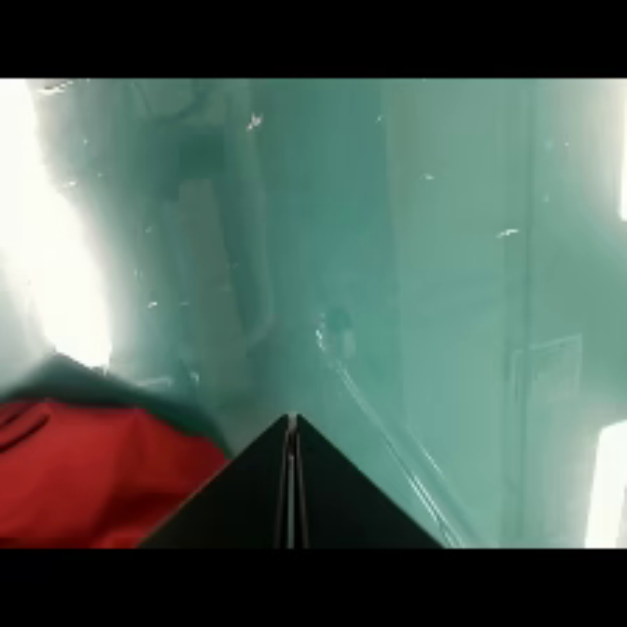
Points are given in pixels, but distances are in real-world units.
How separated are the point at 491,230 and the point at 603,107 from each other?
7.6 centimetres

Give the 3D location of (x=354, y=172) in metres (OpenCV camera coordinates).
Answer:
(0.028, -0.070, 0.307)

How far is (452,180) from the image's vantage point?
1.046ft

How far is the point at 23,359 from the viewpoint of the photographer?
0.31 meters

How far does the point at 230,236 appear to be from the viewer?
12.09 inches

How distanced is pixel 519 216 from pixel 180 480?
0.711 ft

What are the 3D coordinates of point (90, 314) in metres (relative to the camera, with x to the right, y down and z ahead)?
(-0.092, -0.004, 0.308)

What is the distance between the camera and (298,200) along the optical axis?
1.005 ft

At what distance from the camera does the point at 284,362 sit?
34.0 cm

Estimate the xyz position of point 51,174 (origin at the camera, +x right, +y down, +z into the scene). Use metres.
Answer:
(-0.100, -0.062, 0.279)

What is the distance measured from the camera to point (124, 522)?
1.139 feet

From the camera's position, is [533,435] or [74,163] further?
[533,435]

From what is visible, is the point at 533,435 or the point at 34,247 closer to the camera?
the point at 34,247

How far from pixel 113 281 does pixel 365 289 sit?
120 millimetres

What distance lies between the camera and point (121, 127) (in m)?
0.28

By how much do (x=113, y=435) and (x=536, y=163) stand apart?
0.24m

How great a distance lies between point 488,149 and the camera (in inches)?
12.45

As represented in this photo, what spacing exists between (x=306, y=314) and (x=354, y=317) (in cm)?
2.5

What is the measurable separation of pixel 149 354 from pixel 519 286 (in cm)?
19.2

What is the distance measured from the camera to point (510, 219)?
33.4cm
